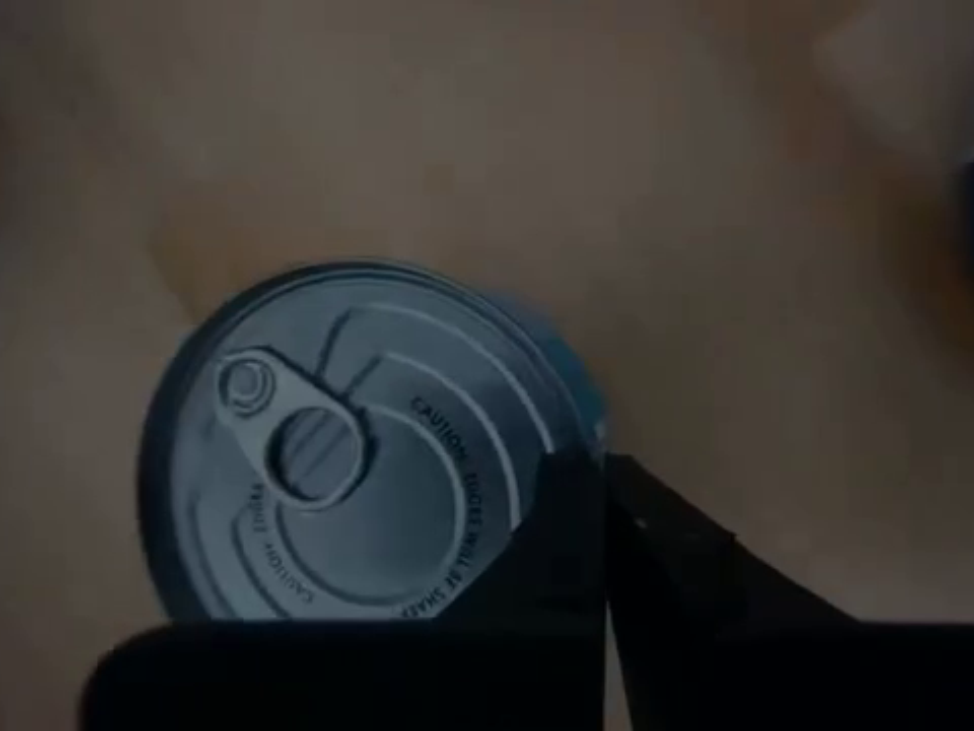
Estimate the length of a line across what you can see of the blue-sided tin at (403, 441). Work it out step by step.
True span ≈ 8.1 cm
Endpoints: (143, 441), (601, 441)
Span in pixels = 601 - 143 = 458 px
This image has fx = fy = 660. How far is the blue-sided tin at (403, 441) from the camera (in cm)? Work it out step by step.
Depth = focal length * true span / span in pixels = 660 * 8.1 / 458 = 11.7 cm
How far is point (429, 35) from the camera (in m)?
0.137
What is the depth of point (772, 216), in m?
0.138
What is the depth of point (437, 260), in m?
0.143
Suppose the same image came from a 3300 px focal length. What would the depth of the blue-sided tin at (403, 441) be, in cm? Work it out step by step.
Depth = focal length * true span / span in pixels = 3300 * 8.1 / 458 = 58.4 cm
